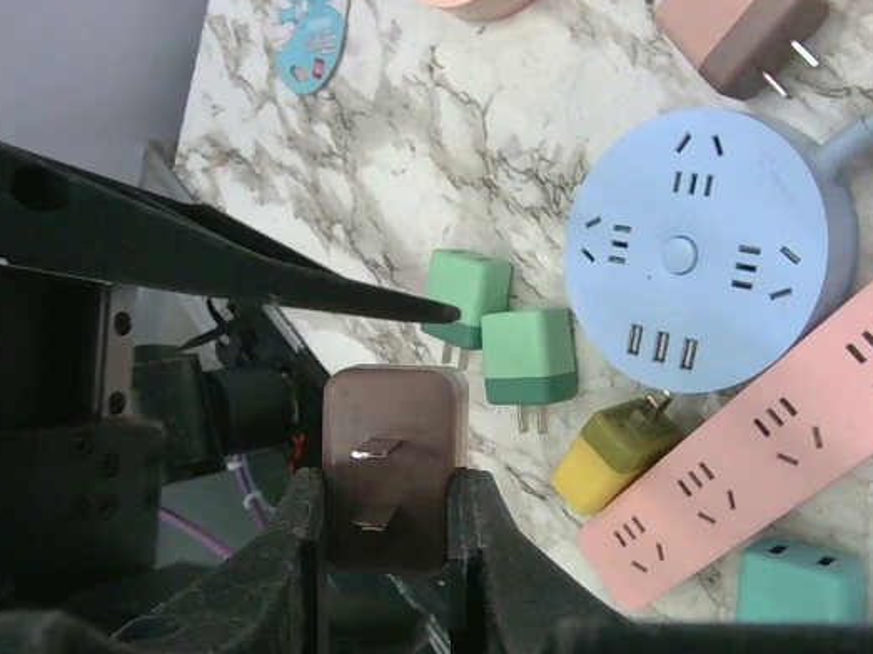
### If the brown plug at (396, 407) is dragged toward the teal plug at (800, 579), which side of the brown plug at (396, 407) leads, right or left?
right

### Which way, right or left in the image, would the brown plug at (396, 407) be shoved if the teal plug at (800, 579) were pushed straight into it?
left

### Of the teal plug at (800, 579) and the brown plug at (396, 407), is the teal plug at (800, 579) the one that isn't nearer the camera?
yes

